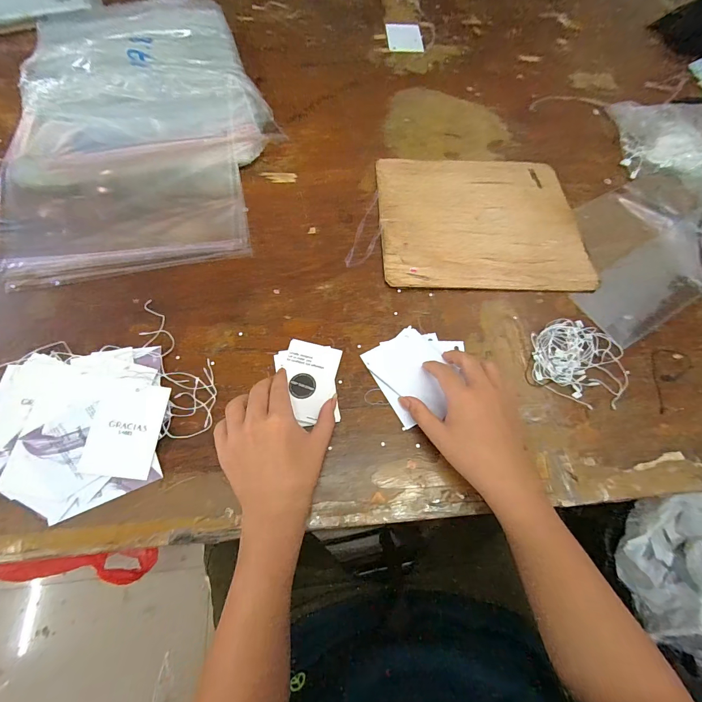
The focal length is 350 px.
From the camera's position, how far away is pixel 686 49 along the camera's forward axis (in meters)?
0.761

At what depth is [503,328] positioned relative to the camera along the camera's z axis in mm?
443

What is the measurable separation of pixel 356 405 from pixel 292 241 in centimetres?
25.2

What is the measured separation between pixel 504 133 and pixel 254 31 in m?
0.528

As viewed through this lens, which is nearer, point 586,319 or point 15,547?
point 15,547

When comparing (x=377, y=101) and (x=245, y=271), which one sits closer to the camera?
(x=245, y=271)

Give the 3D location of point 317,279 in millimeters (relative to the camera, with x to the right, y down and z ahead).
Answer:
(-43, -94, 461)

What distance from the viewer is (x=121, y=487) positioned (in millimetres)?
343

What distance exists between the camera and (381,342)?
0.424 metres

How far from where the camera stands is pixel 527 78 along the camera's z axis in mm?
684

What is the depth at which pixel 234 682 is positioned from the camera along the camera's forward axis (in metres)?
0.276

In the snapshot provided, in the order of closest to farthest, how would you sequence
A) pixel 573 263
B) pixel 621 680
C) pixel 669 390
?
pixel 621 680 < pixel 669 390 < pixel 573 263

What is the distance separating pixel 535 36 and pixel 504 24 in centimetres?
7.3

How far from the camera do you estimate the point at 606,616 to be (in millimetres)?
290

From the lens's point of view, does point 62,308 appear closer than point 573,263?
Yes

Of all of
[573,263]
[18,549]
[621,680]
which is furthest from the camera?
[573,263]

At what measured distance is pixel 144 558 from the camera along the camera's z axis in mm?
747

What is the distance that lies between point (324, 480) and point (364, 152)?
0.505 metres

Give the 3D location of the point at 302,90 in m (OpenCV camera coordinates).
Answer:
(-0.087, -0.465, 0.628)

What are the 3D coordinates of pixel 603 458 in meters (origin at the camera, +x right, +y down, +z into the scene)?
(0.270, 0.115, 0.376)

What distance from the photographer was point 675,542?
67.1cm

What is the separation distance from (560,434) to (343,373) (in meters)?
0.247

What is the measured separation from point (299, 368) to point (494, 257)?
315 millimetres
